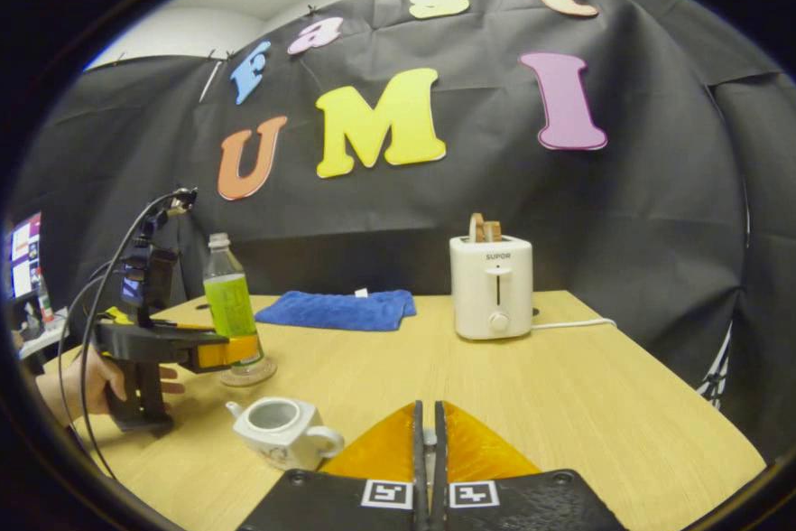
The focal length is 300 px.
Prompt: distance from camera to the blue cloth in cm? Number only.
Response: 62.3

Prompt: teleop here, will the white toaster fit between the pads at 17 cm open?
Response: Yep.

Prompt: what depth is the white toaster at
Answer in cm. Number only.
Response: 43.3

